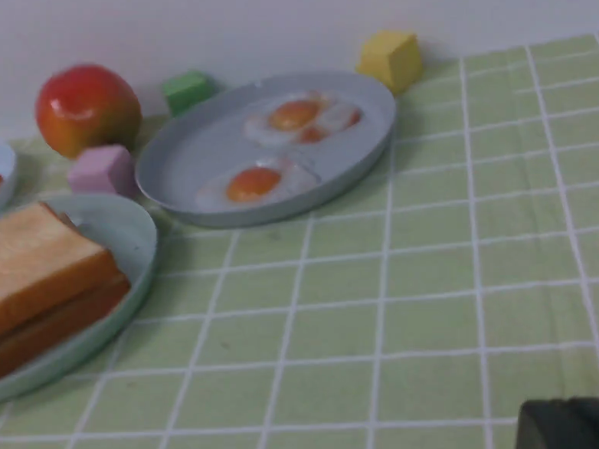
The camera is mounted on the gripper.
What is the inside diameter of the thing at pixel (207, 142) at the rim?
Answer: about 18 cm
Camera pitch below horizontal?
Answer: about 35 deg
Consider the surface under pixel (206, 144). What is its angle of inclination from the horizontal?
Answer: about 3 deg
